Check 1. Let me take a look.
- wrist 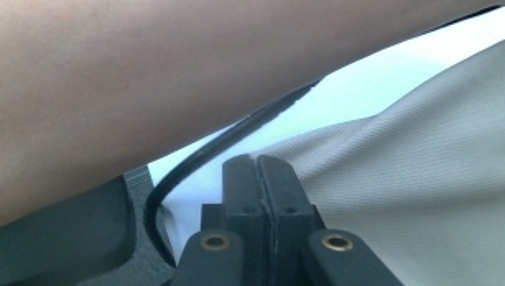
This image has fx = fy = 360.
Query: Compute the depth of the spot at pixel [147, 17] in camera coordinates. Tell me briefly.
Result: Roughly 113 millimetres from the viewpoint.
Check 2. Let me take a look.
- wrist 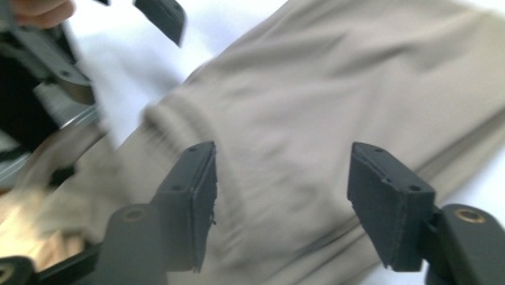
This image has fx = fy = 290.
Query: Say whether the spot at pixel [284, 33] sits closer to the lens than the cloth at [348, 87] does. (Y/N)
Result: N
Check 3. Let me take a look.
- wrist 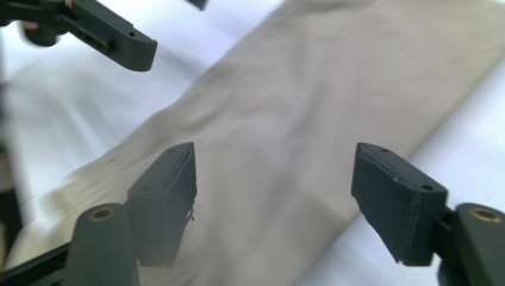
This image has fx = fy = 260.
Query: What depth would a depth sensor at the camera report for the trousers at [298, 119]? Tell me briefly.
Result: The trousers at [298, 119] sits about 188 millimetres away.
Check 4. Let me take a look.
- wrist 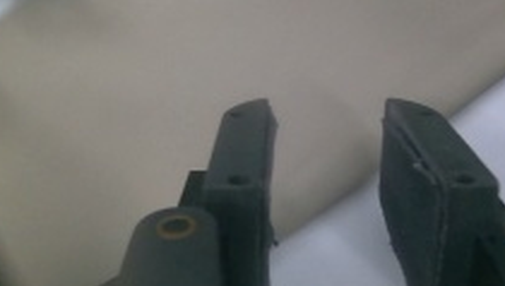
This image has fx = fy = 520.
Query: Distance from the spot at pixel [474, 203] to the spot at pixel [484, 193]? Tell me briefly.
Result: I'd say 2 millimetres.
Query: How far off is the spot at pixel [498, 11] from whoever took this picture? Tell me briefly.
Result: Somewhere near 128 millimetres.
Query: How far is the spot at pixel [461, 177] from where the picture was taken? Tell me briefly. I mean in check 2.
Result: Depth: 143 millimetres.
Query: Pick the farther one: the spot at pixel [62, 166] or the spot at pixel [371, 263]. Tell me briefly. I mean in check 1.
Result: The more distant is the spot at pixel [62, 166].
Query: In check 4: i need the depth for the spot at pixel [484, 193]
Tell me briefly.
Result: Its depth is about 69 millimetres.
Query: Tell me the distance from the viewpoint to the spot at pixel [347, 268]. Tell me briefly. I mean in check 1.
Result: Around 64 millimetres.
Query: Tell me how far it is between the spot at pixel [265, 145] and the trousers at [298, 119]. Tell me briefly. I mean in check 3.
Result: Roughly 32 millimetres.
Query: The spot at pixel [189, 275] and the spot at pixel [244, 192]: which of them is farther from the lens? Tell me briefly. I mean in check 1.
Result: Probably the spot at pixel [244, 192].
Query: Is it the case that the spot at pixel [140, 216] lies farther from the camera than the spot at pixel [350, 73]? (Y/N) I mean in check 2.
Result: N
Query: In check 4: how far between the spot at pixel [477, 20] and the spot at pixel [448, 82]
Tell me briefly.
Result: It's about 21 millimetres.
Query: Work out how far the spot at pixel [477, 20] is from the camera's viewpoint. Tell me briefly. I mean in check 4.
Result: The spot at pixel [477, 20] sits about 129 millimetres away.
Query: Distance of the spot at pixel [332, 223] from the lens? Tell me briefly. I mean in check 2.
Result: That's 132 millimetres.
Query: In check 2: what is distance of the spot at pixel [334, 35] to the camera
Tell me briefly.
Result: 203 millimetres from the camera.
